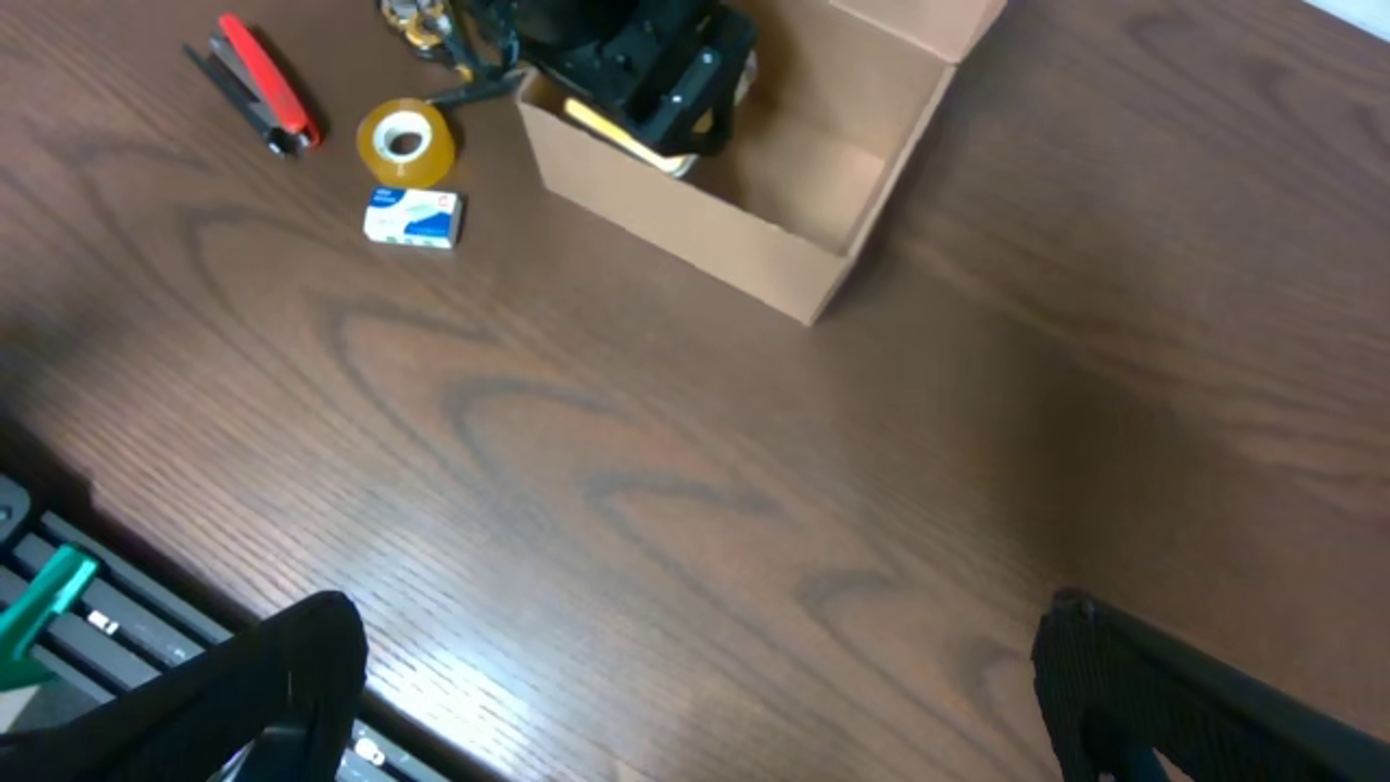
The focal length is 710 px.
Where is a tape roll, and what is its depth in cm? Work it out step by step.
Position in the image: (407, 150)
Opposite edges: (384, 103), (425, 185)
Span in the image = √((425 - 384)² + (185 - 103)²) = 92 px
True span ≈ 5.7 cm
Distance from the camera = focal length × true span / span in the image = 710 × 5.7 / 92 = 44.0 cm
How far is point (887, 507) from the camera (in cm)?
41.4
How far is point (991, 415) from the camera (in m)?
0.43
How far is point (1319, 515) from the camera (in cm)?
42.4
